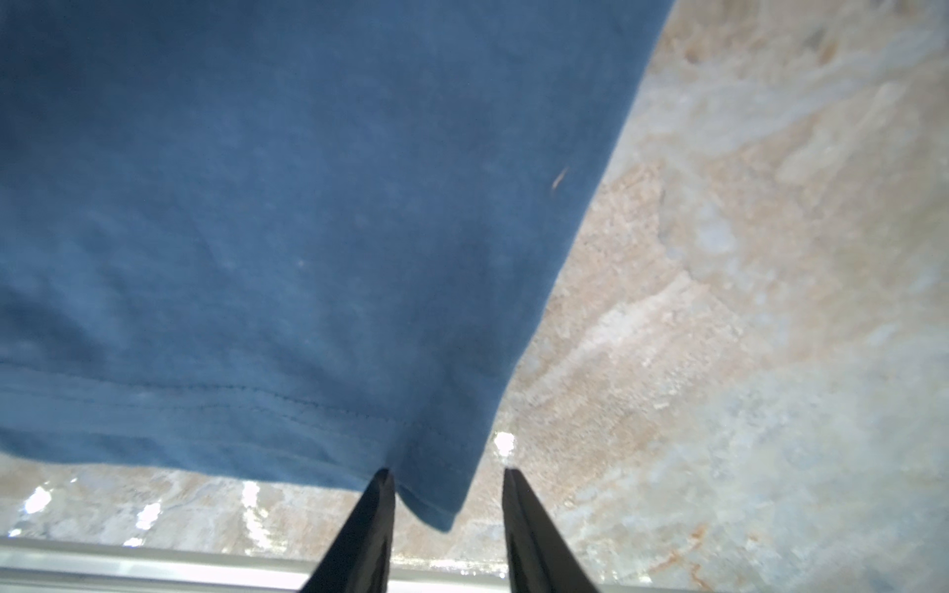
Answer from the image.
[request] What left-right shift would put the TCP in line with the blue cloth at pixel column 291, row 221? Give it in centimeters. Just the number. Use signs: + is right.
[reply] -3.8
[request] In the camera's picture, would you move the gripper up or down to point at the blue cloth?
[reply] up
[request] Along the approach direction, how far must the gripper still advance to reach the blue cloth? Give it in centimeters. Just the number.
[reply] 1.2
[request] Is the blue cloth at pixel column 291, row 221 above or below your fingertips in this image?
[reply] above
